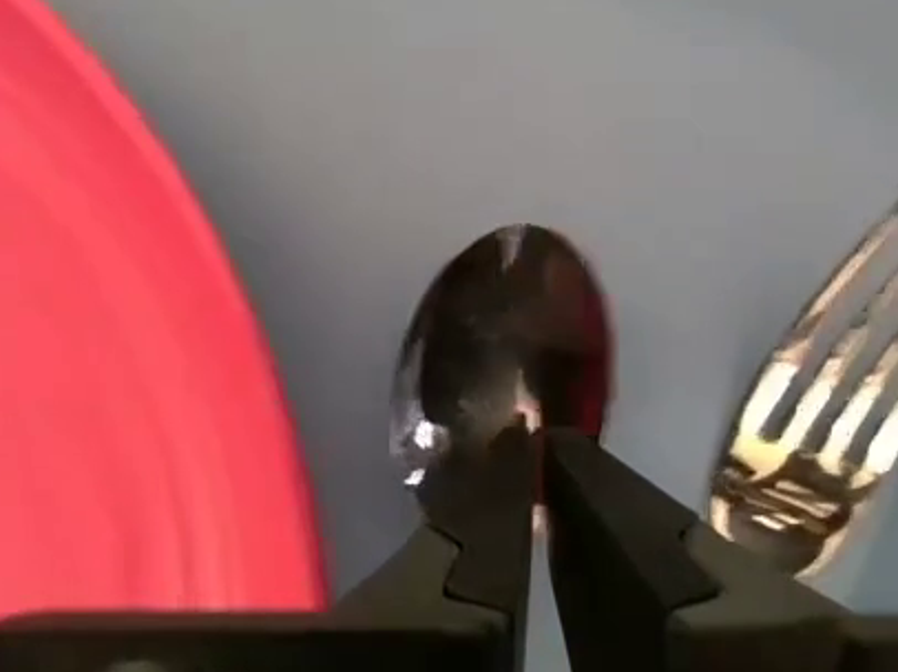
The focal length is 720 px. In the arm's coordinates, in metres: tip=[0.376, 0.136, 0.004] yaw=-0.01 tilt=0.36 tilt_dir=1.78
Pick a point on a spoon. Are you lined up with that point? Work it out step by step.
Spoon: at (512, 350)
Spot straight below the gripper: (545, 455)
Offset right in the picture ≈ -0.005 m
Offset up in the picture ≈ 0.017 m
Picture right, in the arm's axes = (cos(yaw), sin(yaw)) = (cos(-0.01), sin(-0.01)) = (1.000, -0.010)
Picture up, in the arm's axes = (-sin(yaw), cos(yaw)) = (0.010, 1.000)
Move = offset right · picture right + offset up · picture up = -0.005 · (1.000, -0.010) + 0.017 · (0.010, 1.000) = (-0.005, 0.017) m
Goal = tip + move = (0.376, 0.136) + (-0.005, 0.017) = (0.371, 0.153) m
Distance to move = √((-0.005)² + 0.017²) = 0.018 m
Lined up (within 0.02 m)? 0.018 < 0.02, so yes
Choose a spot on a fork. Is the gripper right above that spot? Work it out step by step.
Fork: at (868, 383)
Spot straight below the gripper: (545, 455)
Offset right in the picture ≈ 0.050 m
Offset up in the picture ≈ 0.011 m
Picture right, in the arm's axes = (cos(yaw), sin(yaw)) = (cos(-0.01), sin(-0.01)) = (1.000, -0.010)
Picture up, in the arm's axes = (-sin(yaw), cos(yaw)) = (0.010, 1.000)
Move = offset right · picture right + offset up · picture up = 0.050 · (1.000, -0.010) + 0.011 · (0.010, 1.000) = (0.050, 0.010) m
Goal = tip + move = (0.376, 0.136) + (0.050, 0.010) = (0.426, 0.146) m
Distance to move = √(0.050² + 0.010²) = 0.051 m
Lined up (within 0.02 m)? 0.051 ≥ 0.02, so no
